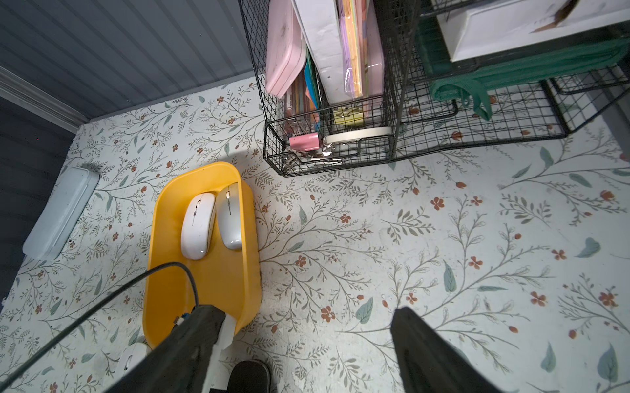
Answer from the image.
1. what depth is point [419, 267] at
Roughly 29.1 cm.
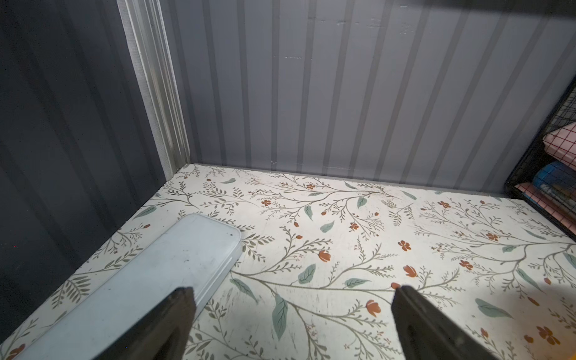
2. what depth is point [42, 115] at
Roughly 23.5 cm.
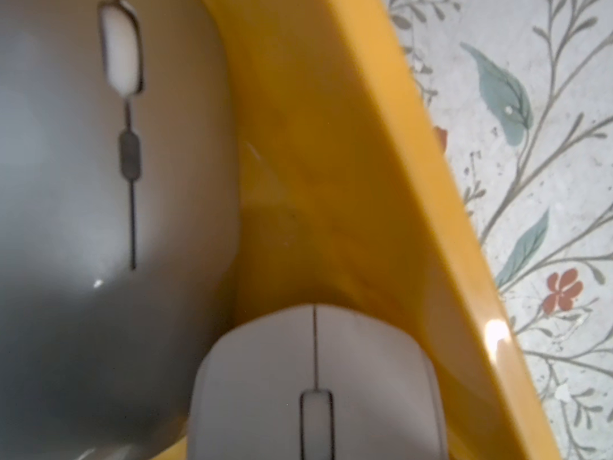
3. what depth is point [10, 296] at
Roughly 6.5 cm.
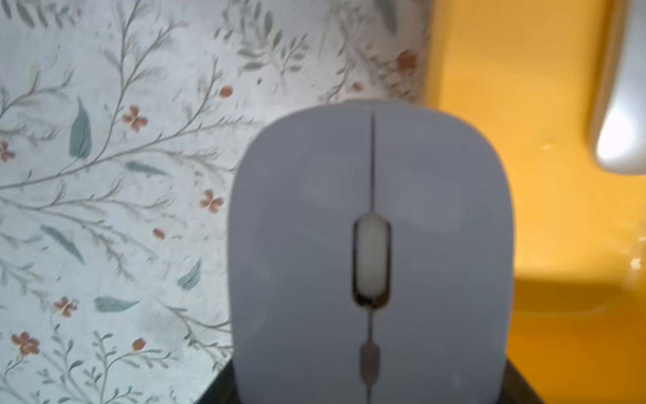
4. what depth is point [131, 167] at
Roughly 22.1 cm.
